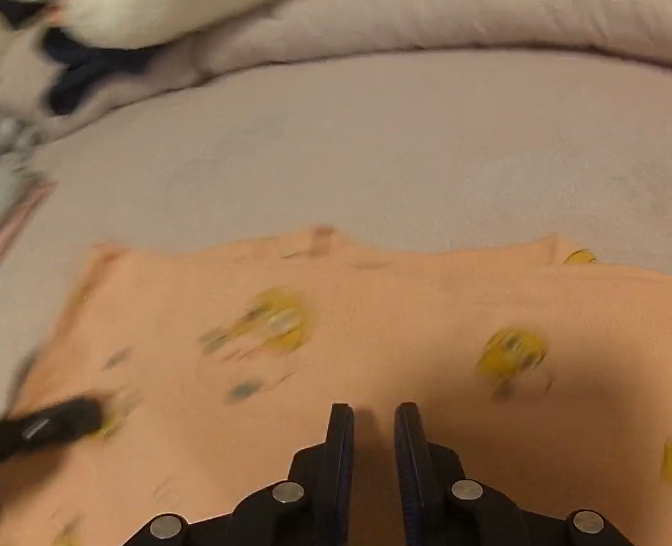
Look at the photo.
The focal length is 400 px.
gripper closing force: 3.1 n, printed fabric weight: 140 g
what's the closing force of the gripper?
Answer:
3.1 n
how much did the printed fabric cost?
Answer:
can't tell from the photo
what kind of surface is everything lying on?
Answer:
a pale, soft fabric surface, maybe a bed
Please identify which of the point @ (565,19) and the point @ (436,296) is nearest the camera.
Answer:
point @ (436,296)
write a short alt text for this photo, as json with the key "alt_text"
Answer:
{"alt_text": "black gripper jaws over a peach cloth with yellow cartoon prints, laid on a pale padded surface"}
